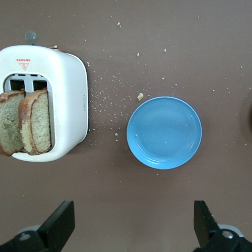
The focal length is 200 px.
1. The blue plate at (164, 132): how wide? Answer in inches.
7.8
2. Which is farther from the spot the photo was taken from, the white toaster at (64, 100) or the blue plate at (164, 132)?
blue plate
